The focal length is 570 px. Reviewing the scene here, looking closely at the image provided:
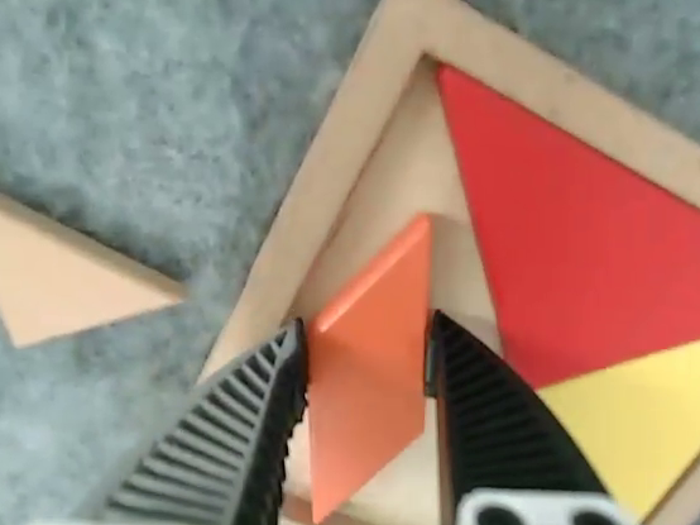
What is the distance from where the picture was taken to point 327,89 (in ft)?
0.36

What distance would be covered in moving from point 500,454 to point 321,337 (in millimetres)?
47

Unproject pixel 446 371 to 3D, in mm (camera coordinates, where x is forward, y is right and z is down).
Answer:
(106, 18, 20)

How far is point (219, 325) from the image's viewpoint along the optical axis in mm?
126

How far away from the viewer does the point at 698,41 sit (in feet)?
0.36

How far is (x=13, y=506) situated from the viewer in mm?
139

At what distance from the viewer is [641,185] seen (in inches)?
4.38

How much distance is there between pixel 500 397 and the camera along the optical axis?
0.324ft

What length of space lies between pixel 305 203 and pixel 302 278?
1.6cm

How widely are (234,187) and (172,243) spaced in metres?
0.02

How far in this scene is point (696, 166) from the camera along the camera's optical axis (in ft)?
0.36

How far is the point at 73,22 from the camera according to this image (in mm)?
105

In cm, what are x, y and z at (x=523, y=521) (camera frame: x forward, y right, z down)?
(7.3, 2.2, 3.3)

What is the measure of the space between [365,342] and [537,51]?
66mm

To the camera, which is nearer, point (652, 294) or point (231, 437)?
point (231, 437)

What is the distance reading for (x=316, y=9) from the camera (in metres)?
0.11

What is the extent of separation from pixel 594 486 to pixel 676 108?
78 mm

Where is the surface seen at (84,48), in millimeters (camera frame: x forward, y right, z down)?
(106, -49, -39)

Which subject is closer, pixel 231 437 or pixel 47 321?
pixel 231 437

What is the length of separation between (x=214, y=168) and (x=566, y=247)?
0.240ft
